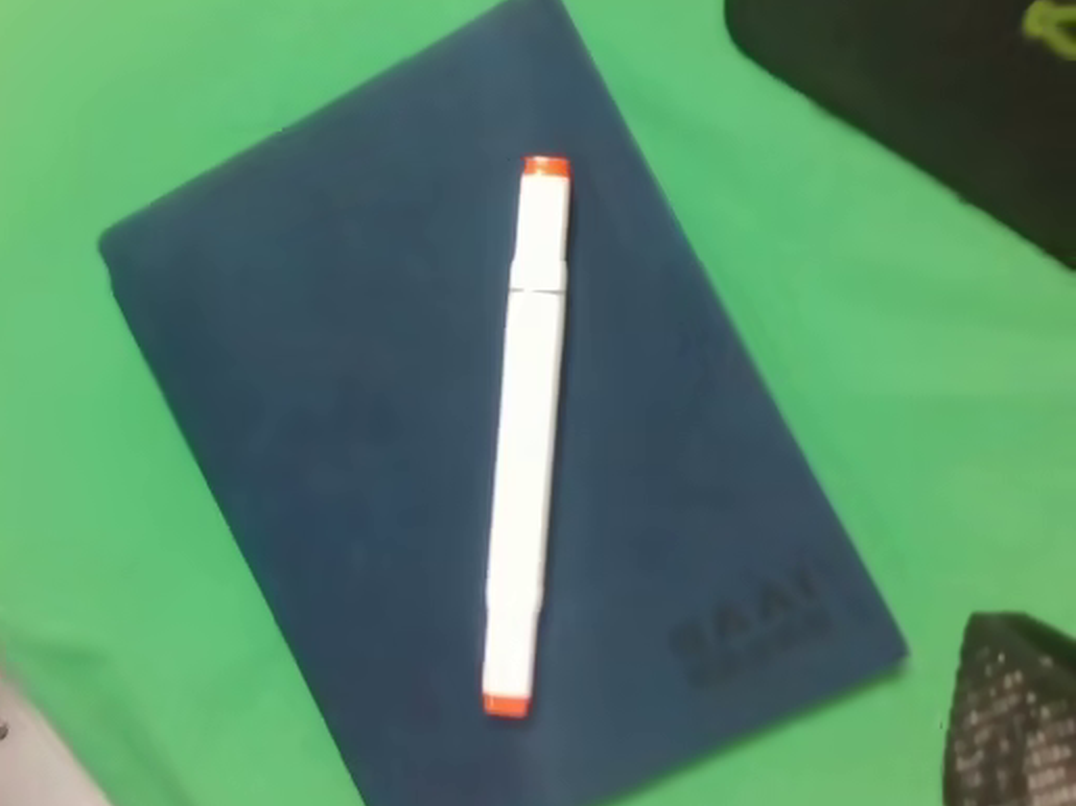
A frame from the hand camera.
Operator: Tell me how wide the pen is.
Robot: 16 mm
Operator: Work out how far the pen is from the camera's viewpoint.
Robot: 371 mm
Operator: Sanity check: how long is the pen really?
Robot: 164 mm
